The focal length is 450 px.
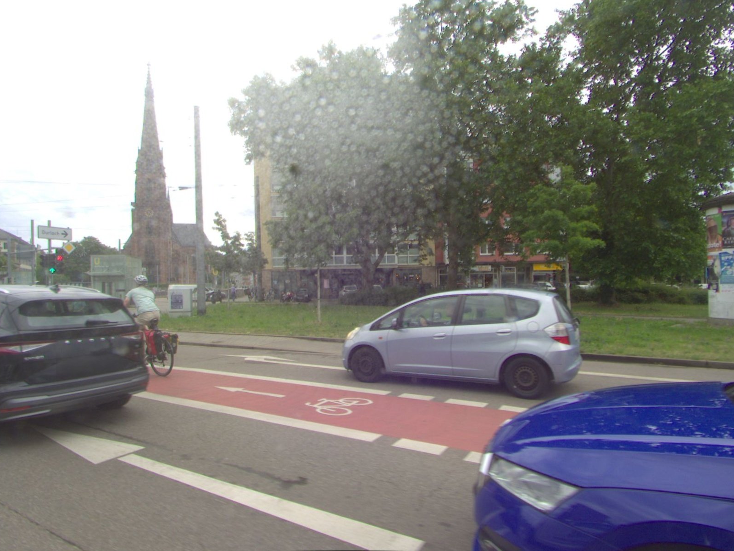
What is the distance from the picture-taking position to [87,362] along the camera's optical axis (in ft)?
15.1

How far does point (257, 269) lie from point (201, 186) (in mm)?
14630

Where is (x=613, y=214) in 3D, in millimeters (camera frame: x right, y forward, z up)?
(14260, 26953, 3387)

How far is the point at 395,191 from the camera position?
26.4 meters

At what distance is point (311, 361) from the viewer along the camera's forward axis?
9733mm

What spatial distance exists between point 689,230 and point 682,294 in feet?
29.5

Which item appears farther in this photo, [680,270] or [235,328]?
[680,270]

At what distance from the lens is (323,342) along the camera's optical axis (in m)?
12.9

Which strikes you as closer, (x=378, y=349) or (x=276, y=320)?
(x=378, y=349)

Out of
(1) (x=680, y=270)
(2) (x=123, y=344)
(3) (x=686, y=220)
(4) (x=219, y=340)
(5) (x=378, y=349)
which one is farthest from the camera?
(3) (x=686, y=220)

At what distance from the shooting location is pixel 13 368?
4055 millimetres

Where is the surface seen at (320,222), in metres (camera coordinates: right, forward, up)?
(-1.85, 17.69, 2.02)

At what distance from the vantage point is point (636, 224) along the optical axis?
2610 centimetres

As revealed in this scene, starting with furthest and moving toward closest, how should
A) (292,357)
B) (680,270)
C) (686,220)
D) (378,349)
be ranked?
(686,220) > (680,270) > (292,357) > (378,349)

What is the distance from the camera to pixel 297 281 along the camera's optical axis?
50.4 meters

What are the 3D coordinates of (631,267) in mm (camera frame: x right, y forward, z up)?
(14169, 24876, 411)

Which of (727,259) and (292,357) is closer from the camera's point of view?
(292,357)

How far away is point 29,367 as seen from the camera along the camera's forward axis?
13.6ft

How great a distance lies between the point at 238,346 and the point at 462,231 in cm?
2184

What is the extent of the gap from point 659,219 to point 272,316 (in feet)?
70.2

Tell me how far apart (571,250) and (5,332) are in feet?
43.6

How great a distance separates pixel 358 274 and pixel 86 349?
4658 centimetres

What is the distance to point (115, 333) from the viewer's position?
487 cm
